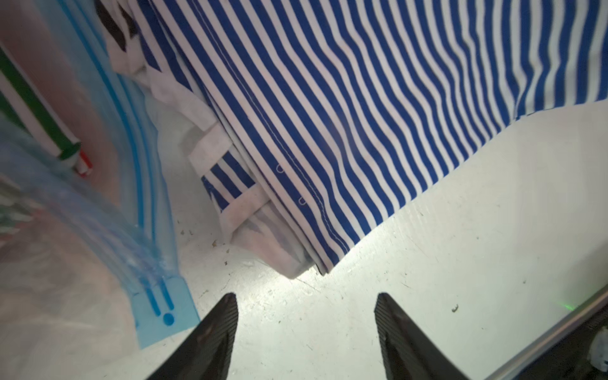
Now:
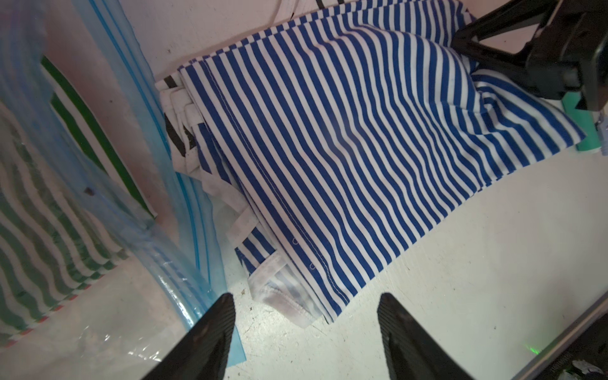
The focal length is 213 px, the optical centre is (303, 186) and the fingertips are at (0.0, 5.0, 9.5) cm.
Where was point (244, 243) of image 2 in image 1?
[213, 171]
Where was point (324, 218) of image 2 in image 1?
[320, 141]
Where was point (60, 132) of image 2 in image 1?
out of view
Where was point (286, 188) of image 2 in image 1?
[267, 98]
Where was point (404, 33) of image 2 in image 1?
out of view
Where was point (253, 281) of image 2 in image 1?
[226, 219]
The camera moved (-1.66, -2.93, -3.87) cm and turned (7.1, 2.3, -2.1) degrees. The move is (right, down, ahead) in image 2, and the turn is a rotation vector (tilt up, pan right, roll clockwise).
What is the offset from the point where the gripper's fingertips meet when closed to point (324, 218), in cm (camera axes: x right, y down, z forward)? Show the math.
Match in image 1: (320, 141)
Lens distortion: small, but non-square pixels can throw off triangulation
Depth by eye ≈ 16.2 cm
Right of the camera ≈ 1.5 cm
Down from the camera ≈ 2.2 cm
Offset = (right, down, depth) - fingertips = (1.5, 2.2, 16.2) - (0.0, 5.0, 9.5) = (1.5, -2.8, 6.7) cm
Between the fingers? no
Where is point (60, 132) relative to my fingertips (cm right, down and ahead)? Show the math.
Match in image 1: out of view, so can't triangulate
Depth by eye ≈ 10.4 cm
Right of the camera = (x - centre x) * depth / focal length = (60 - 303) * 10.4 / 213 = -11.9 cm
Down from the camera = (y - centre y) * depth / focal length = (132 - 186) * 10.4 / 213 = -2.6 cm
Offset = (right, down, depth) - fingertips = (-11.9, -2.6, 10.4) - (0.0, 5.0, 9.5) = (-11.9, -7.6, 0.9) cm
Between the fingers? no
